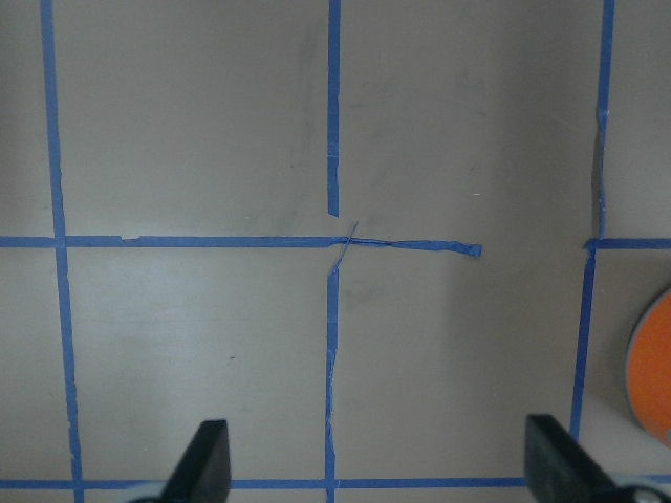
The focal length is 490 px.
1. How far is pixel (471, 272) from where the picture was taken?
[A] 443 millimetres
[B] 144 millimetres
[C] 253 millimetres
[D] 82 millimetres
[A] 443 millimetres
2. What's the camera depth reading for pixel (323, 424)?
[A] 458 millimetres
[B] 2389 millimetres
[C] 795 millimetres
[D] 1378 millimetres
[A] 458 millimetres
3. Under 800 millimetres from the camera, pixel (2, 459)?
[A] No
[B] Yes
[B] Yes
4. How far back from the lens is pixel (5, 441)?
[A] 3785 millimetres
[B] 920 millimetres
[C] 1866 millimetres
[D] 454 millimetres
[D] 454 millimetres
